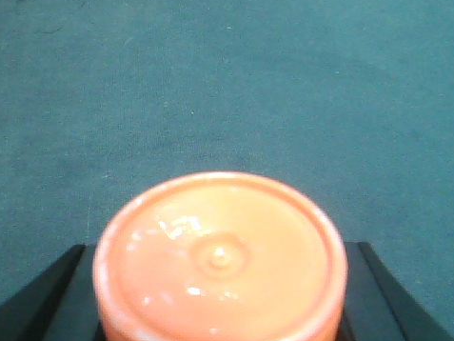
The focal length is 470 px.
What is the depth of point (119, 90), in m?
0.599
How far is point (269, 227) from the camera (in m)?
0.094
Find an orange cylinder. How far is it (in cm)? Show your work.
Pixel: (221, 266)
Opposite edges: (94, 280), (345, 280)
Size in pixels = 345 − 94 = 251 px
Actual size ≈ 4.4 cm
Distance = focal length × actual size / size in pixels = 470 × 4.4 / 251 = 8.2 cm
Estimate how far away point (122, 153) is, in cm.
53.3
